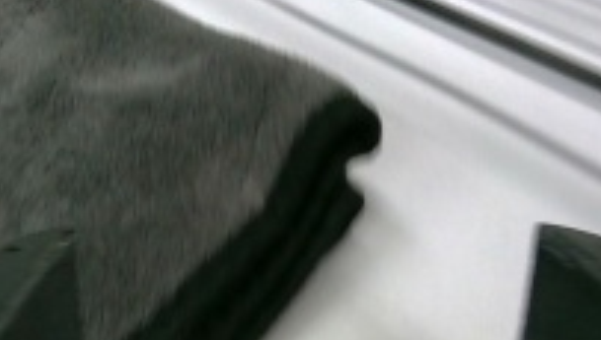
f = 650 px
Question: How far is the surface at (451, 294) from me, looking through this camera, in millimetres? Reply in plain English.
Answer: In camera coordinates, the surface at (451, 294) has a depth of 157 millimetres.

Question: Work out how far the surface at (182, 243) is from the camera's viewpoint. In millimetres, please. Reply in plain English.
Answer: The surface at (182, 243) lies at roughly 147 millimetres from the camera.

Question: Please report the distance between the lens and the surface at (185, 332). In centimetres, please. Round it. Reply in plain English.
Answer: The surface at (185, 332) lies at roughly 14 centimetres from the camera.

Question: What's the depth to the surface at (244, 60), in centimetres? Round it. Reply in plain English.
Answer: The surface at (244, 60) has a depth from the camera of 17 centimetres.

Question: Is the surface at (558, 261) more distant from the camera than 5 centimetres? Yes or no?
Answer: Yes

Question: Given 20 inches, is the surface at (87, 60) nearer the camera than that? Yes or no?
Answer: Yes

